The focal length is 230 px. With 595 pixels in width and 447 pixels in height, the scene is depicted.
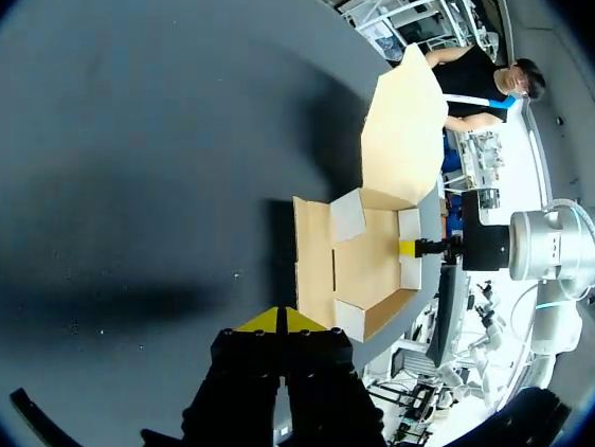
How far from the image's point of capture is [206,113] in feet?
0.47

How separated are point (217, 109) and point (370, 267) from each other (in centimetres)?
24.6

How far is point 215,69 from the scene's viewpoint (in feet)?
0.48

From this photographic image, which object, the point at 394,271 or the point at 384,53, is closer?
the point at 394,271

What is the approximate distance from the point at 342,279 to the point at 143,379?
0.21 m

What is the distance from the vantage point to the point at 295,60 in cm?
21.3

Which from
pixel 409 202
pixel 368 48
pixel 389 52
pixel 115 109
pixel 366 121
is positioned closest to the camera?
pixel 115 109

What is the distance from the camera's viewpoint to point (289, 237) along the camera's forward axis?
7.43 inches

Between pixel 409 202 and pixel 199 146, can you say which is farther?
pixel 409 202

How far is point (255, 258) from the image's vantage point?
0.540 feet

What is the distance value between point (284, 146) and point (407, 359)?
2116 millimetres

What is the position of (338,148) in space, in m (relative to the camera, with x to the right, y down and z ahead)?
(0.048, -0.087, 0.247)

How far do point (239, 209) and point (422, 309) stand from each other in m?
0.54

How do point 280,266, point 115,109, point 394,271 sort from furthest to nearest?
point 394,271 > point 280,266 > point 115,109

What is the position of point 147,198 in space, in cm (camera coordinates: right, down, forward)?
(-9.0, -1.6, 11.3)

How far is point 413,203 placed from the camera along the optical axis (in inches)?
12.25

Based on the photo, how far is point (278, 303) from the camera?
176mm

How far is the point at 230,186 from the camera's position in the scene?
15.4 centimetres

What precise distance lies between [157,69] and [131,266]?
0.14 meters

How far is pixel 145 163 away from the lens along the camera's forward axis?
0.11 metres

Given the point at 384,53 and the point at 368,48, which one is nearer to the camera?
the point at 368,48

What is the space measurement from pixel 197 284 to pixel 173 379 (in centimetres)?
7.5

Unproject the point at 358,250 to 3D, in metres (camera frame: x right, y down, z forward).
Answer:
(0.072, 0.032, 0.257)
